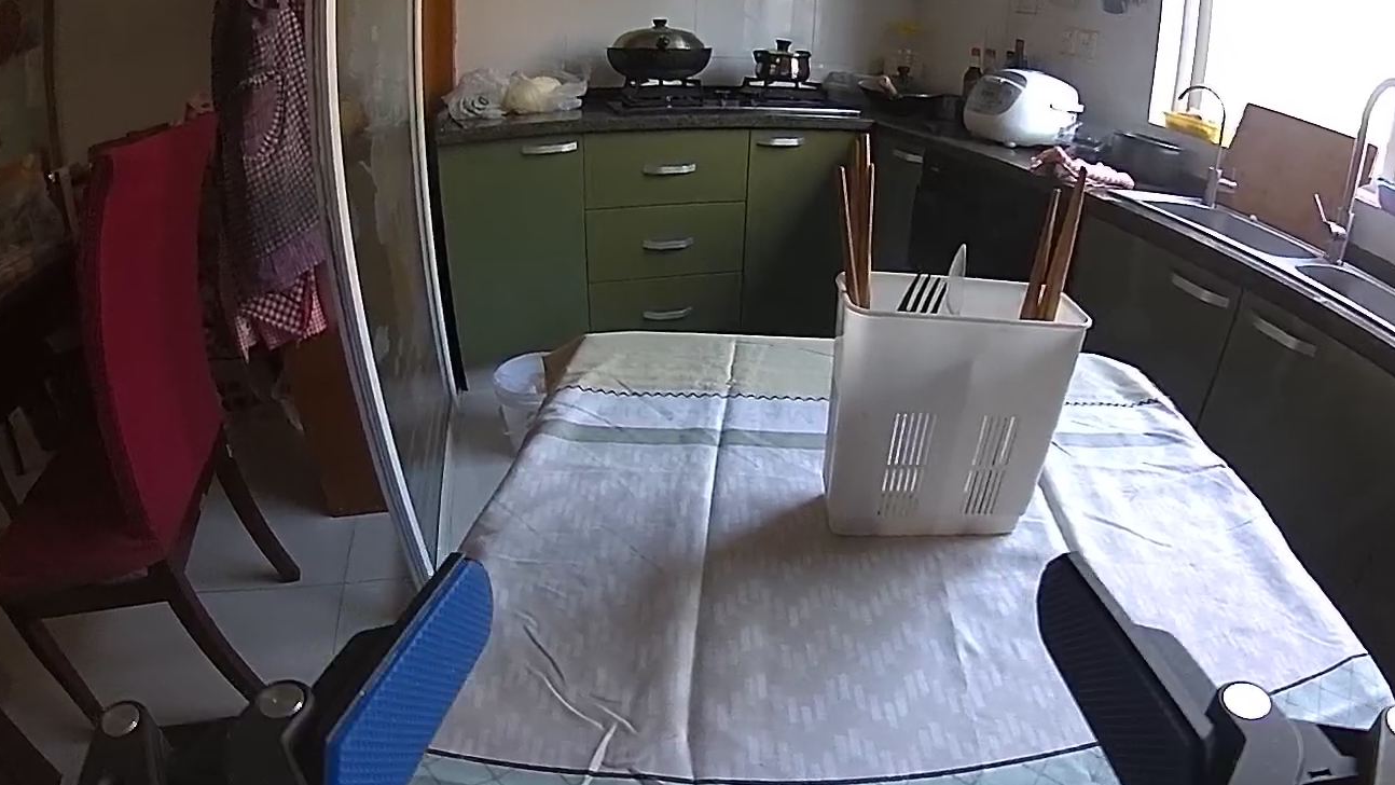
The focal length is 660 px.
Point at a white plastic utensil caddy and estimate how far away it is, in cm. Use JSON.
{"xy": [945, 417], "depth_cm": 37.3}
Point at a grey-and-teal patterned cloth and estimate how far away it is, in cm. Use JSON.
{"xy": [769, 641], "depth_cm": 34.2}
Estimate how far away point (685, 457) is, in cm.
48.8
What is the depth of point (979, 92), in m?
1.658
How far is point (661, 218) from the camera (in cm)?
185.7
